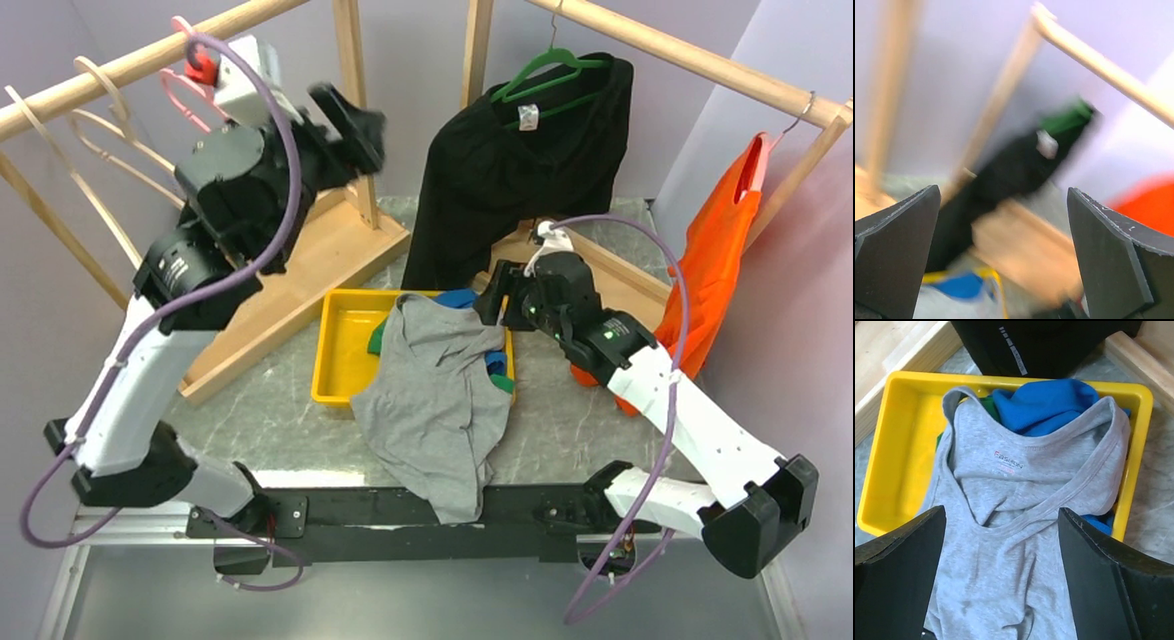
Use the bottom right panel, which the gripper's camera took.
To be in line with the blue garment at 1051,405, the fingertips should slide 4.4 cm to the right.
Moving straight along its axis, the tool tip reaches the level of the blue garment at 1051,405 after 14.9 cm.
